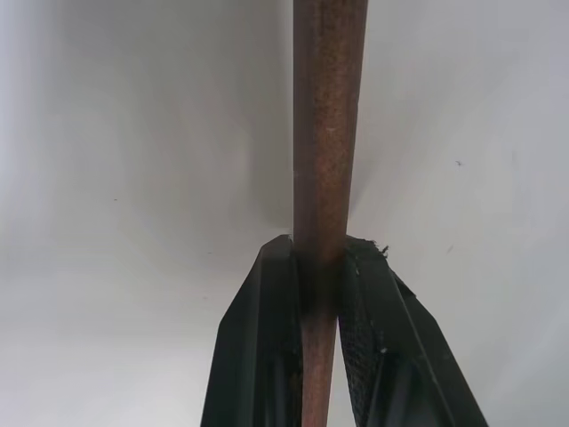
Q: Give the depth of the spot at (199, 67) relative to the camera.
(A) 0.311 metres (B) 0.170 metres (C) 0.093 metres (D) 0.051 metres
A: (C)
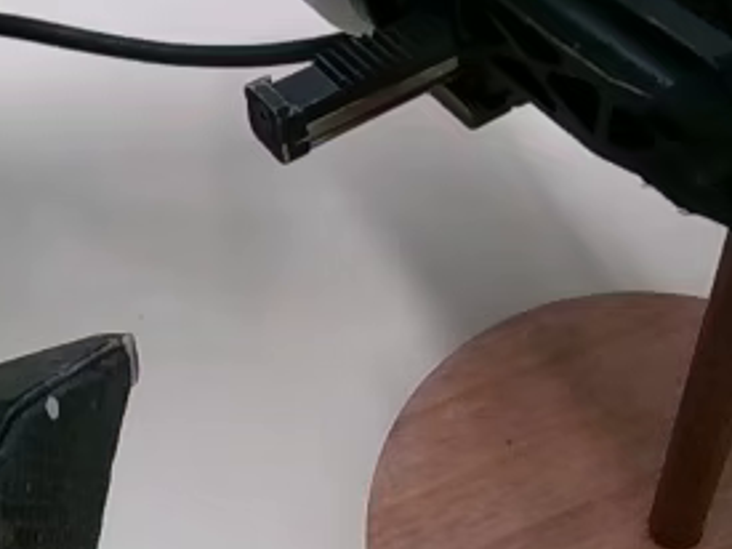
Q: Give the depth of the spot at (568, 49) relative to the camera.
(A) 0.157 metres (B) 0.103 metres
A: (A)
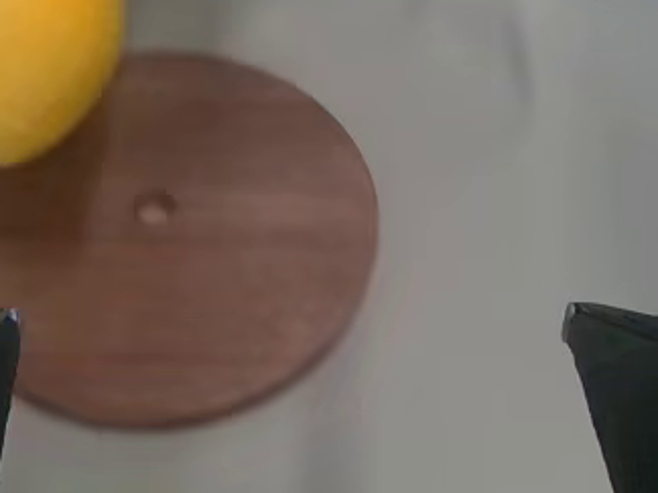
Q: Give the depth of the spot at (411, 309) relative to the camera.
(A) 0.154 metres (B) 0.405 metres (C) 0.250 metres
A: (C)
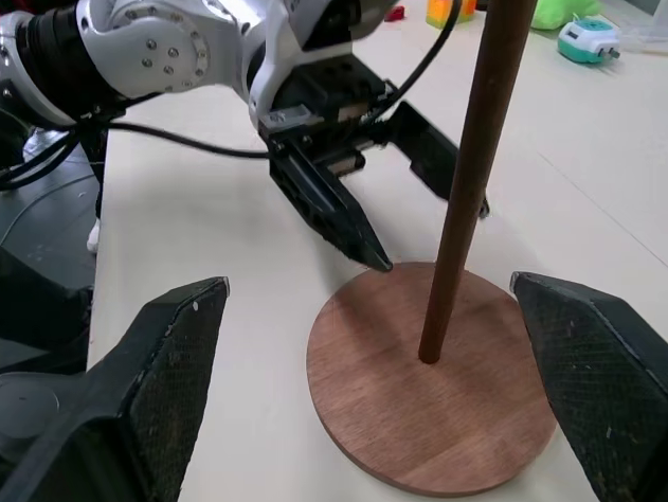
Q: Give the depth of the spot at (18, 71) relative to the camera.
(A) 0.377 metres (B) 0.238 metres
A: (B)
